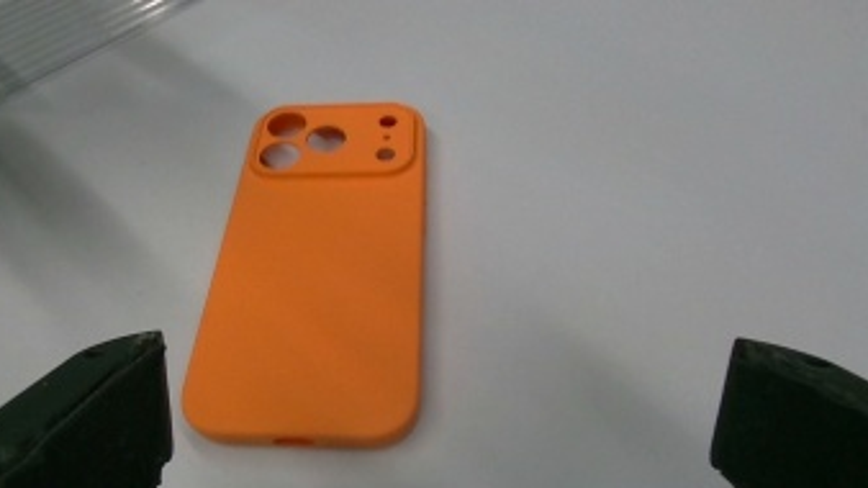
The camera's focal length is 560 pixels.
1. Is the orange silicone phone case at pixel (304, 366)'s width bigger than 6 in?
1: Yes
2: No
2: No
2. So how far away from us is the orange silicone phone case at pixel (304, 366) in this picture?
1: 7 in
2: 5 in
1: 7 in
